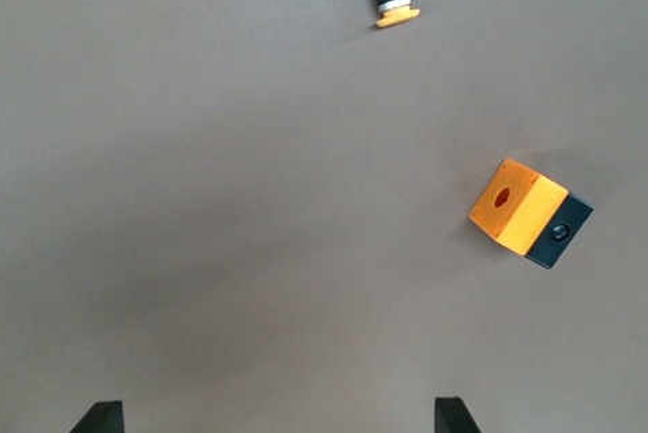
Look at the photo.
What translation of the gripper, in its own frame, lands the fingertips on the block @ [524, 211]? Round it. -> 20 cm right; 3 cm up; 31 cm forward
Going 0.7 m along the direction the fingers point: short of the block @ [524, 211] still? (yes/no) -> no
